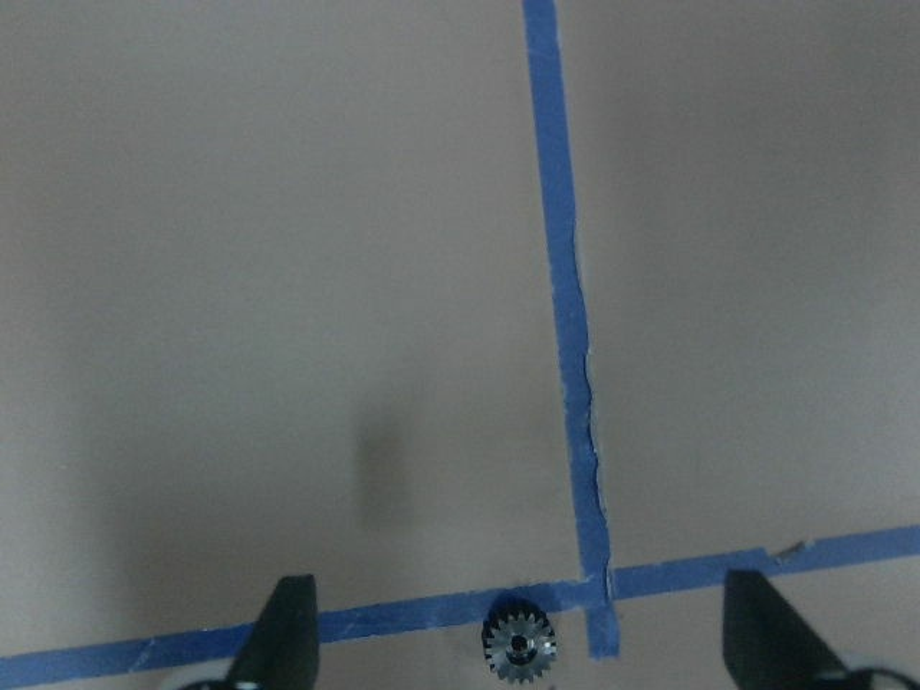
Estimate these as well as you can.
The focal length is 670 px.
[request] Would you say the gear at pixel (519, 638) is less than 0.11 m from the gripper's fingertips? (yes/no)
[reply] Yes
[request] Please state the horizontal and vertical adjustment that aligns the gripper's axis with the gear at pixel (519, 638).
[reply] 0.004 m right / 0.035 m down
